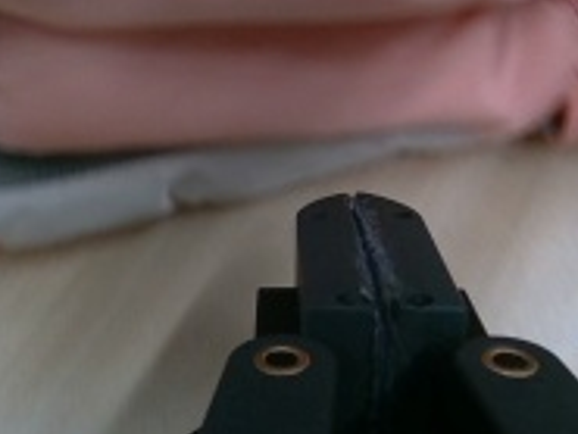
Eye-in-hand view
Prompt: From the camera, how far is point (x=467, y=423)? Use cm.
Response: The depth is 6.8 centimeters.

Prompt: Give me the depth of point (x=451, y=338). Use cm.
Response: Approximately 7.7 centimeters.

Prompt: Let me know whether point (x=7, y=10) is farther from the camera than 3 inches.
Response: yep

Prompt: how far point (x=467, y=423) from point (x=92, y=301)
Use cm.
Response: Somewhere around 8.0 centimeters.

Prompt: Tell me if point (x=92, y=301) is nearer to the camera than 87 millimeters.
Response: nope

